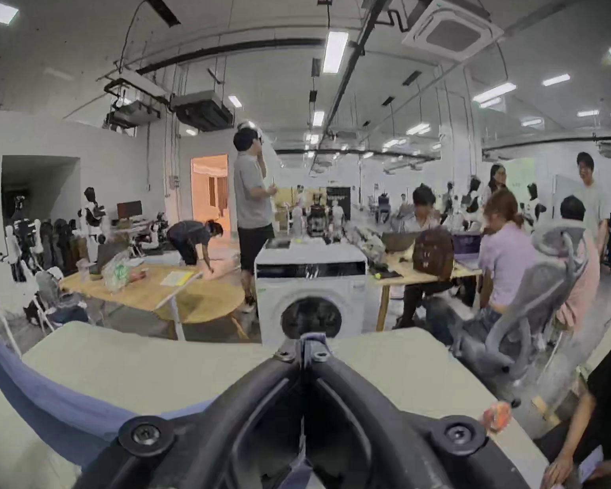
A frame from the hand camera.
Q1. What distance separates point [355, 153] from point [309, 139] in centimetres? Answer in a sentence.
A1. A string stretched from point [355, 153] to point [309, 139] would measure 167 centimetres.

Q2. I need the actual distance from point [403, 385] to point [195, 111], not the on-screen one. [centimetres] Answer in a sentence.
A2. distance from point [403, 385] to point [195, 111] is roughly 569 centimetres

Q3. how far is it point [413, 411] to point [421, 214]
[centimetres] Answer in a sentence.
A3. Between point [413, 411] and point [421, 214], the distance is 172 centimetres.

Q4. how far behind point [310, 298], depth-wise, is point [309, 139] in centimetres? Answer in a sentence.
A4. Depth-wise, point [309, 139] exceeds point [310, 298] by 604 centimetres.

